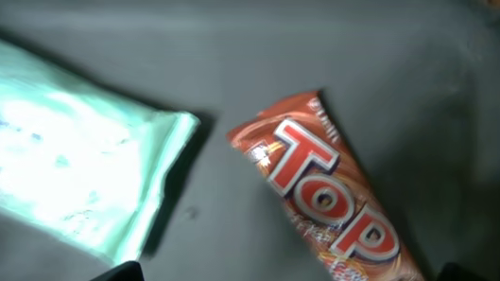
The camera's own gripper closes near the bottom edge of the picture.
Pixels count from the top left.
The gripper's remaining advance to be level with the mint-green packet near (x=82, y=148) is 2 in.
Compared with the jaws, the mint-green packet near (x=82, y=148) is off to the left.
